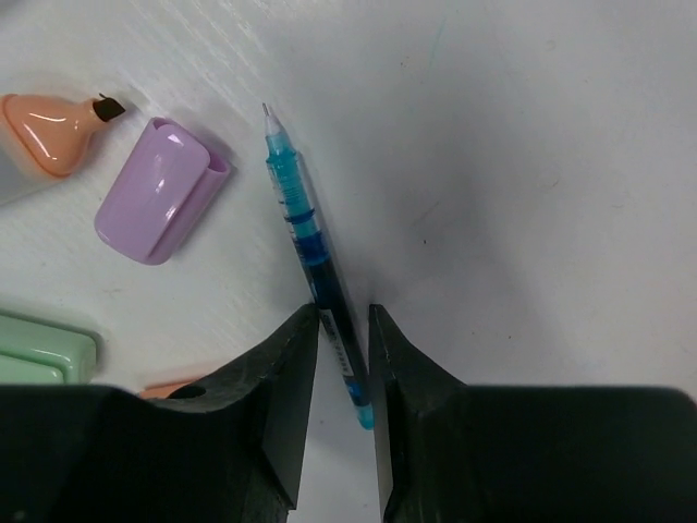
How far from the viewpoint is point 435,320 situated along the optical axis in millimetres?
151

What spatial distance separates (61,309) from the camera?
14.7 cm

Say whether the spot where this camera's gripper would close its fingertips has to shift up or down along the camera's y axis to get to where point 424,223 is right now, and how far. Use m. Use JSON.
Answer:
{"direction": "up", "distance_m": 0.030}

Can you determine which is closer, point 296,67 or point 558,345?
point 296,67

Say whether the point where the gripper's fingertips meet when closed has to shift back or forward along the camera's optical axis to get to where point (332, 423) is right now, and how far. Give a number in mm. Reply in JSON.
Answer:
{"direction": "forward", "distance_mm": 26}

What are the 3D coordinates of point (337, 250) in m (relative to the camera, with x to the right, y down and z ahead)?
(-0.007, -0.003, 0.137)

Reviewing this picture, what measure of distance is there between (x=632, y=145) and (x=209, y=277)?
13.6cm

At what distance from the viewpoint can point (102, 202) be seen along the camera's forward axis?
129 mm

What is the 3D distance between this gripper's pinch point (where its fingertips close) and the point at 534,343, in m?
0.072

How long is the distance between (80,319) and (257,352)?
91 mm

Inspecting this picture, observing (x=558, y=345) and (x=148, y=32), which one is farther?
(x=558, y=345)

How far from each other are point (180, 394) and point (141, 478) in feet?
0.104

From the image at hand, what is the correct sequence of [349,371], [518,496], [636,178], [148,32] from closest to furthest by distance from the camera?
[518,496] < [148,32] < [636,178] < [349,371]

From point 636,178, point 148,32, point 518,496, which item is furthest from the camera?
point 636,178

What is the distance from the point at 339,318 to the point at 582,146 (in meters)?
0.091

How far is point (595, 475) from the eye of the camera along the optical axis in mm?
30

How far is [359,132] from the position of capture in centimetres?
12.0

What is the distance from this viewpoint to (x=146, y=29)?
0.107 meters

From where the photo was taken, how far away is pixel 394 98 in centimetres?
11.6

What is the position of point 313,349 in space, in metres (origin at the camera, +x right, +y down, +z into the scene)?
(-0.015, 0.031, 0.147)

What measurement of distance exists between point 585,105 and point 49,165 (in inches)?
5.77

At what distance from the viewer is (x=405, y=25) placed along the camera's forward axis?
108 mm

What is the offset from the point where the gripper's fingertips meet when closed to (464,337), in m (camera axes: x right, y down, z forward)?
(0.044, 0.009, 0.006)

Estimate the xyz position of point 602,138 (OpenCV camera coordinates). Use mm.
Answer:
(70, -34, 122)

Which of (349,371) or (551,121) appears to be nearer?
(551,121)

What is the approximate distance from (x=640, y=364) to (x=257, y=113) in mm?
165

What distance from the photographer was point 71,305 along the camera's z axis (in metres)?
0.146
